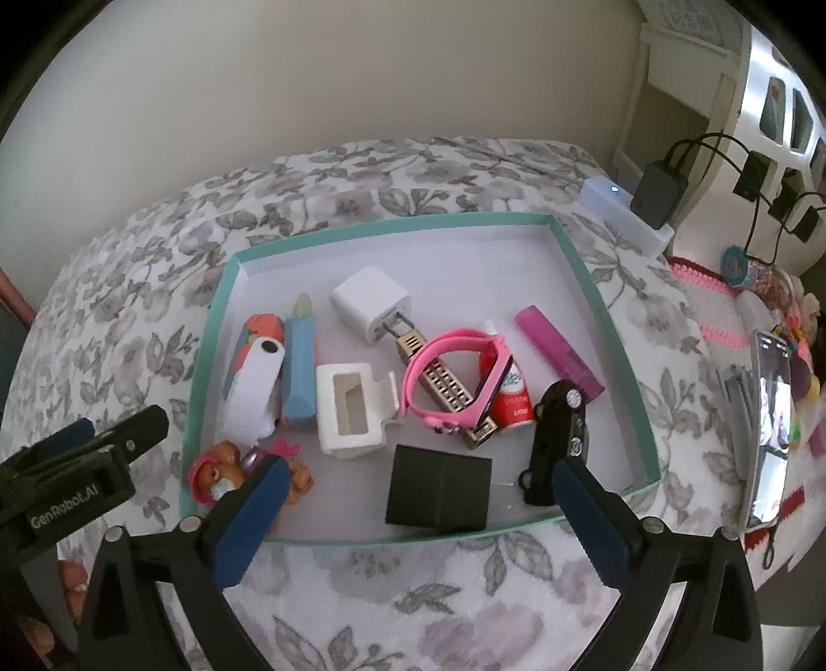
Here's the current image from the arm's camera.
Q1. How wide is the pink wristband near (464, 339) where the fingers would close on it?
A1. 4.8 cm

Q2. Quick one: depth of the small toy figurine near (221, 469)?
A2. 15.2 cm

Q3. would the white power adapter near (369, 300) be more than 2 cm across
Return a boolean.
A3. true

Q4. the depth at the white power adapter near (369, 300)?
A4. 20.6 cm

